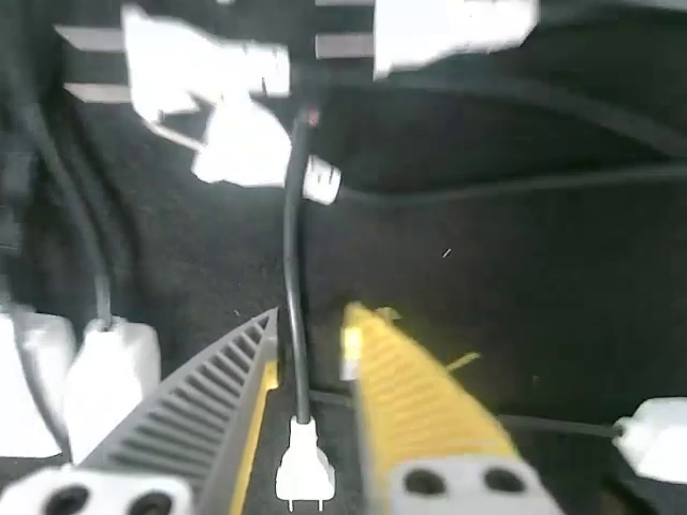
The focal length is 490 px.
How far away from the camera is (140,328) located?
0.515 ft

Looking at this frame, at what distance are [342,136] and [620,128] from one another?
0.249ft

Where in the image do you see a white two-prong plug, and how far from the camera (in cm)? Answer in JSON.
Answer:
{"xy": [301, 476], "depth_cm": 18.5}

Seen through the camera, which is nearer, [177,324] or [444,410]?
[444,410]

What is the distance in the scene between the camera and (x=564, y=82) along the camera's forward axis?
0.416 ft

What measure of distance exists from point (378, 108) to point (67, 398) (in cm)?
12.0

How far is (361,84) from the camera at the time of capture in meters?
0.125

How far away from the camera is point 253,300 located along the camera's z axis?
156 millimetres

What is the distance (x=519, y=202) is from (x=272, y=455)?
0.439 ft

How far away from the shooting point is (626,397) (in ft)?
0.620

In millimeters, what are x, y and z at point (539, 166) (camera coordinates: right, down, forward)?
(59, -23, 138)

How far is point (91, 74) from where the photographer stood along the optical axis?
0.396 feet

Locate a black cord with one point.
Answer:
(291,268)

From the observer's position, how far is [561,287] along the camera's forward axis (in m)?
0.159

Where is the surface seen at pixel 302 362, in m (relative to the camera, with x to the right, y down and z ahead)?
(-0.010, 0.038, 0.166)

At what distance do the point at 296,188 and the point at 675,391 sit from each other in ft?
0.558

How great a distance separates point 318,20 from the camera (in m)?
0.115

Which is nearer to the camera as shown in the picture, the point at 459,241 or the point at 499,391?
the point at 459,241

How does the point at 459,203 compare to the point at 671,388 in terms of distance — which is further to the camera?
the point at 671,388
